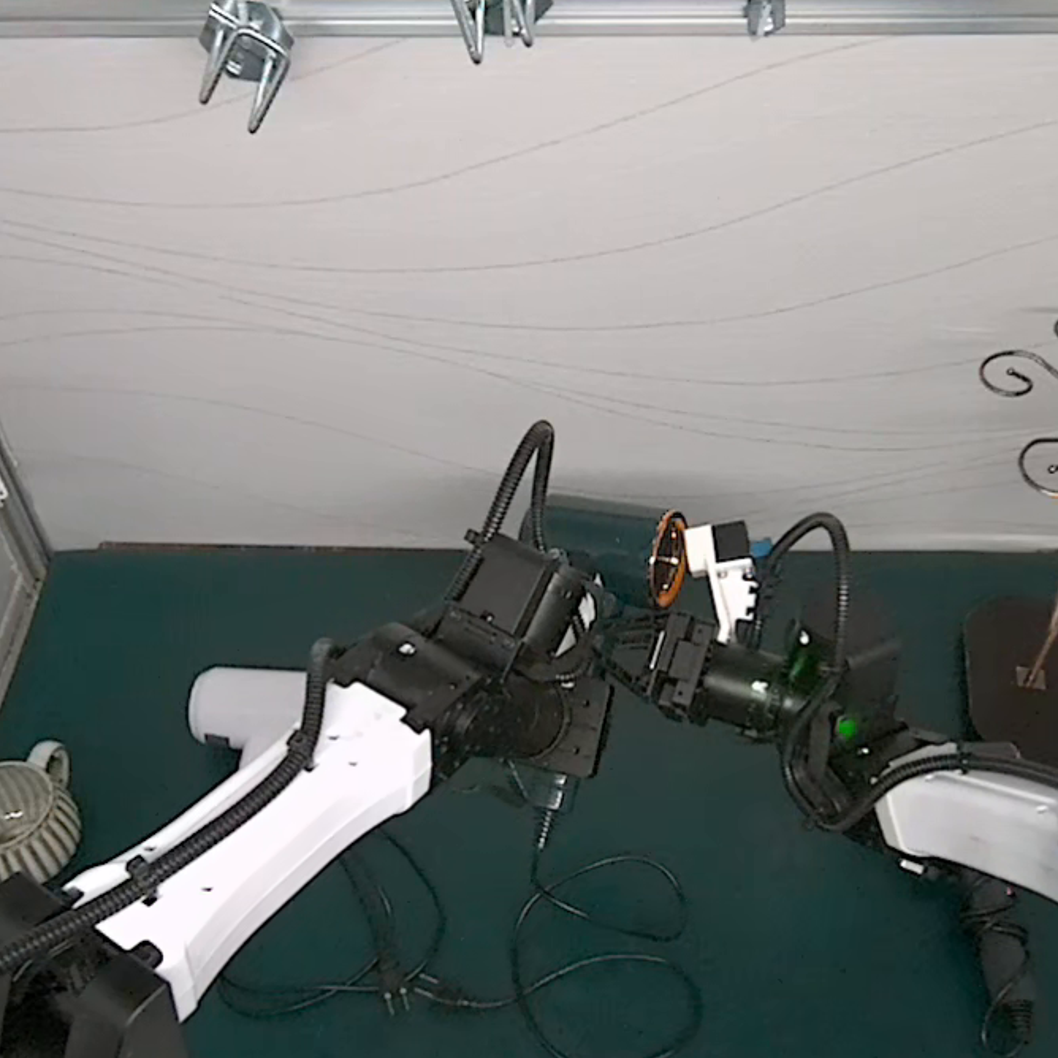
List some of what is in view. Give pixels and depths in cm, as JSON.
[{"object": "green dryer black cord", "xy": [518, 954], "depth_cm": 94.6}, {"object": "small metal clamp", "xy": [764, 2], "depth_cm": 79.8}, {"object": "metal hook bracket", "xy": [251, 27], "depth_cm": 80.3}, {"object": "striped ceramic mug", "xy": [7, 824], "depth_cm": 101.9}]
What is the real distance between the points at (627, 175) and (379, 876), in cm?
62.1
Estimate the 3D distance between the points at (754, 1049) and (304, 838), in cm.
51.1
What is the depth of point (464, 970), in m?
0.937
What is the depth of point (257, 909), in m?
0.518
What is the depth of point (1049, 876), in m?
0.592
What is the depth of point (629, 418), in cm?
115.3
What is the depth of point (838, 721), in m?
0.750
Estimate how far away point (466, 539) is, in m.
0.668
